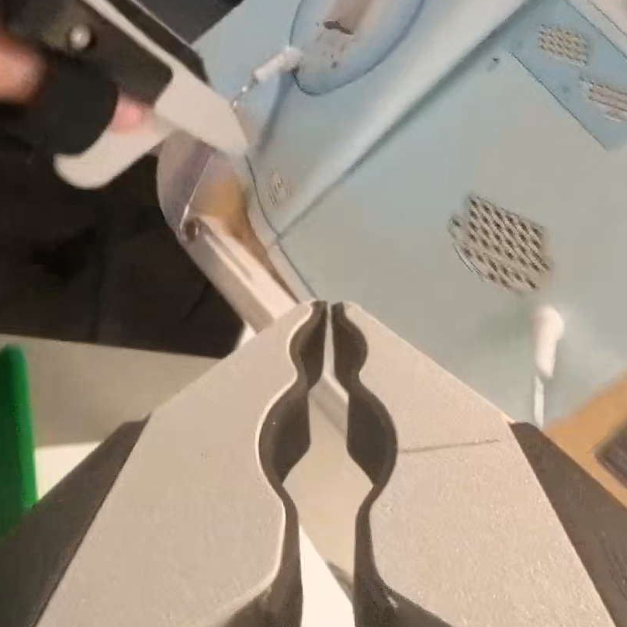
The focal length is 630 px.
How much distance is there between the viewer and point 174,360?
0.476m

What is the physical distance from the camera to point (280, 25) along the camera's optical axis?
0.979ft

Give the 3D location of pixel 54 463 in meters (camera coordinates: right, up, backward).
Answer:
(-0.140, -0.084, -0.340)

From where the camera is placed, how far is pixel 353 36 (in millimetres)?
261

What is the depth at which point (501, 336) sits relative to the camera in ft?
0.701

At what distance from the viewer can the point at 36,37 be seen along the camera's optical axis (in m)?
0.183

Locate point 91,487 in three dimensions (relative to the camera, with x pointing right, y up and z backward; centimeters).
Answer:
(-3.0, -2.4, -8.4)

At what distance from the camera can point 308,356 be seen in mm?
122

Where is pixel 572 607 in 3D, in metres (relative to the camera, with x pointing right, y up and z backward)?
(0.029, -0.033, -0.066)

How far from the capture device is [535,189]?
220mm

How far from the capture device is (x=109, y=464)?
88mm

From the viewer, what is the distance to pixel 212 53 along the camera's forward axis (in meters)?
0.316
